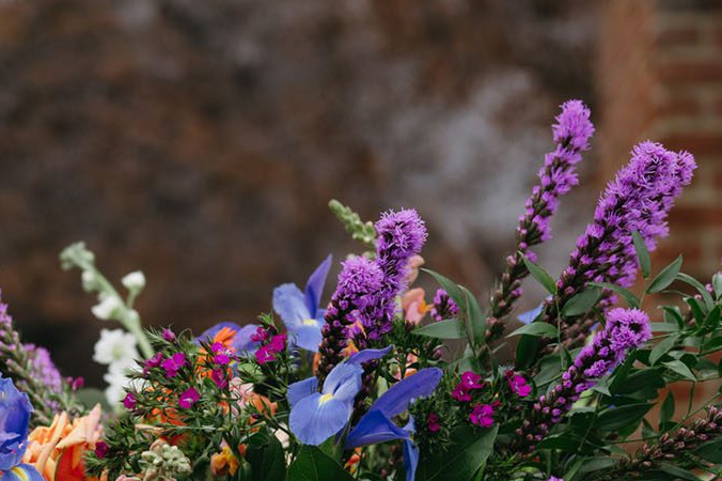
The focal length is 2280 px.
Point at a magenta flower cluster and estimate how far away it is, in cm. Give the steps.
Position in the image: (540, 207)
Edge pixels: (489, 339), (583, 106)
Span in pixels = √((583 - 489)² + (339 - 106)²) = 251 px
True span ≈ 18.9 cm
Depth = focal length · true span / span in pixels = 2280 · 18.9 / 251 = 171.7 cm
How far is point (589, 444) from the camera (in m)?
1.763
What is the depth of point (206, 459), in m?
1.778
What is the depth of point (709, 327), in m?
1.756
